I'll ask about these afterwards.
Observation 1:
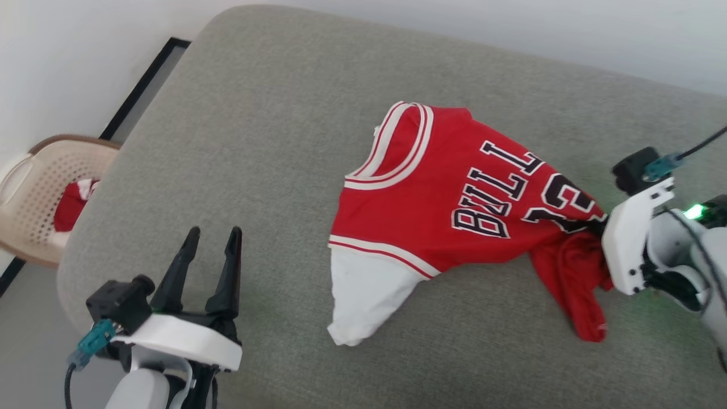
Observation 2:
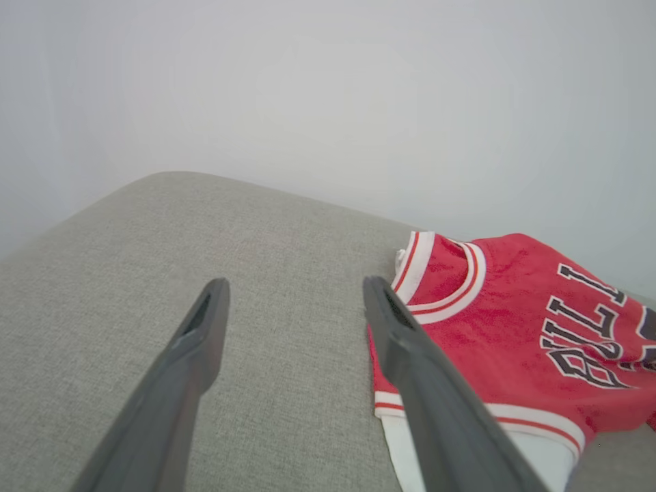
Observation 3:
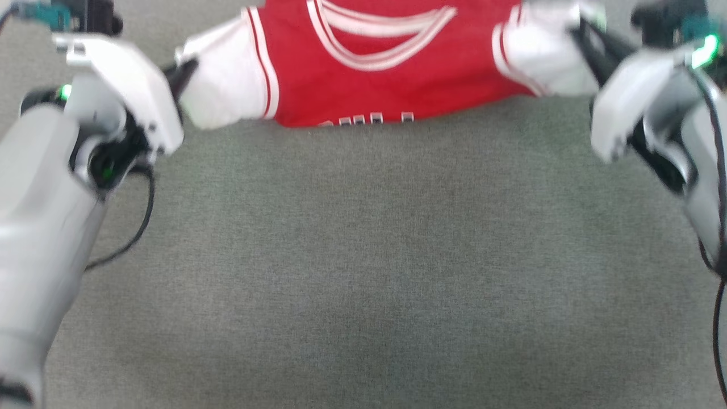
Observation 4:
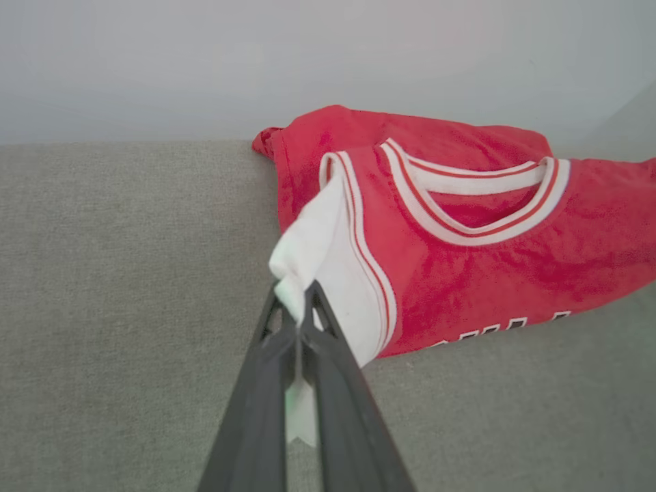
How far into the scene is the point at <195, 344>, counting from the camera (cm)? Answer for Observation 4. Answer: ~20.7 cm
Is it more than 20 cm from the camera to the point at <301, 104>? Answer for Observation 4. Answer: yes
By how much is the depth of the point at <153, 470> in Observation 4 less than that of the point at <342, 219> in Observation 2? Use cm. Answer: 27.5 cm
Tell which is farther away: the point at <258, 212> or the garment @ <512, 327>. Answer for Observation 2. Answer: the point at <258, 212>
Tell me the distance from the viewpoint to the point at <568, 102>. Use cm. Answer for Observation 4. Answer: ~44.1 cm
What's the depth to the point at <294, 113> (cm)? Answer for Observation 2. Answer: ~56.7 cm
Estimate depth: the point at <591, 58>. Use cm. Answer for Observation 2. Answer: ~49.7 cm
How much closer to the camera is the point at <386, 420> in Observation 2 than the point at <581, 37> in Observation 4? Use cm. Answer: 13.4 cm
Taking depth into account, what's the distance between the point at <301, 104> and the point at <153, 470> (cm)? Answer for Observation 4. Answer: ~35.6 cm
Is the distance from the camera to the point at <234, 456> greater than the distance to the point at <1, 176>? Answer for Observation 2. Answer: no
